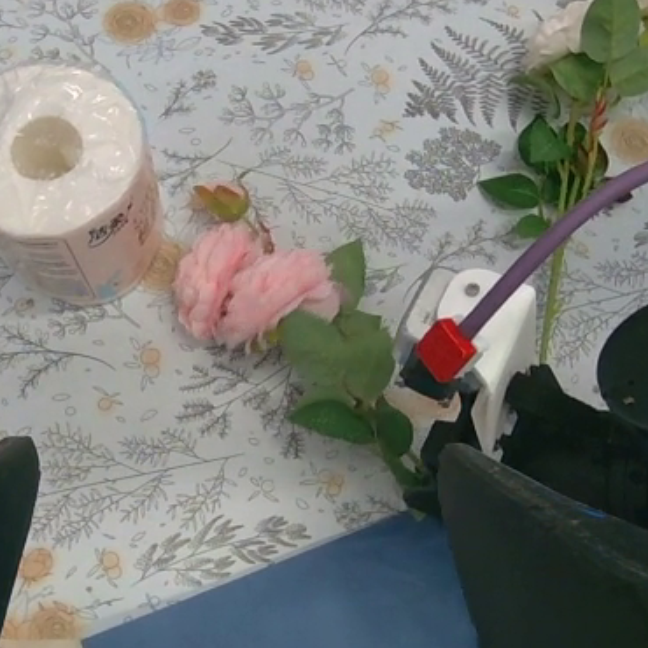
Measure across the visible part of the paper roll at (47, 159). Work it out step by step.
Real size ~ 14.1 cm
Endpoints: (25, 67), (84, 304)
Apparent size = sqrt((84 - 25)**2 + (304 - 67)**2) = 244 px
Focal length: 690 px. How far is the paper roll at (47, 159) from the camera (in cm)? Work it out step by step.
Depth = focal length * real size / apparent size = 690 * 14.1 / 244 = 39.9 cm
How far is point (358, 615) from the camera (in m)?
0.408
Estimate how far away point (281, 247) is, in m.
0.472
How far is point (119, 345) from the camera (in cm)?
45.3
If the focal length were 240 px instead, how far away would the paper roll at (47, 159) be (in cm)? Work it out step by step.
Depth = focal length * real size / apparent size = 240 * 14.1 / 244 = 13.9 cm
